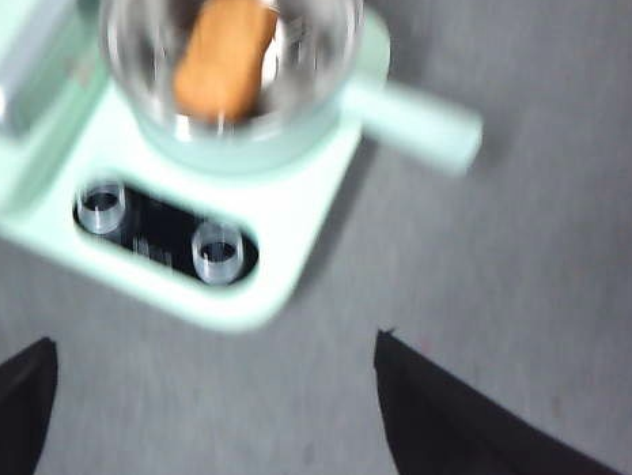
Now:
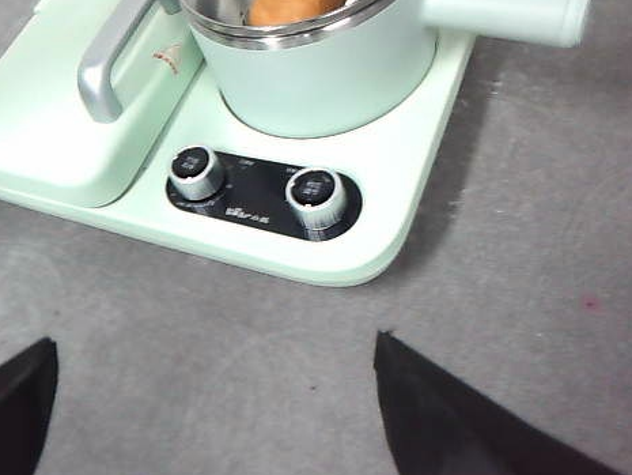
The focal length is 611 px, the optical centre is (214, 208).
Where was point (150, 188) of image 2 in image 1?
[54, 206]
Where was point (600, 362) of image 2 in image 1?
hidden
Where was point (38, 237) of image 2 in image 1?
out of view
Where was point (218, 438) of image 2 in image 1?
[111, 441]
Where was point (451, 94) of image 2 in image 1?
[349, 155]
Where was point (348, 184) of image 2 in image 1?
[248, 240]
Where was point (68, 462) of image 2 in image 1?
out of view
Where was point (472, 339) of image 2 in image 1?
[330, 373]
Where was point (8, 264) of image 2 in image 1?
out of view
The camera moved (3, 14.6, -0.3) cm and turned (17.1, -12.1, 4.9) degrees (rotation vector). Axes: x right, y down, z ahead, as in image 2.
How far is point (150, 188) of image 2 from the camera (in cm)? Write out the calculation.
Match in image 1: (54, 206)
Lens distortion: small
Corrected for the turn = (54, 206) rotated by (-17.1, 12.1, -4.9) degrees = (191, 400)
Parallax in y = 400 − 188 = 212 px
Pixels from centre = 400 − 208 = 192 px
Depth = (focal length × move down − pixels from centre × move ahead) / parallax = (611 × 14.6 − 192 × (-0.3)) / 212 = (8920.6 − (-57.6)) / 212 = 8978.2 / 212 = 42.4 cm
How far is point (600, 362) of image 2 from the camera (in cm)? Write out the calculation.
Match in image 1: hidden, so can't triangulate
Depth by eye ≈ 32.6 cm
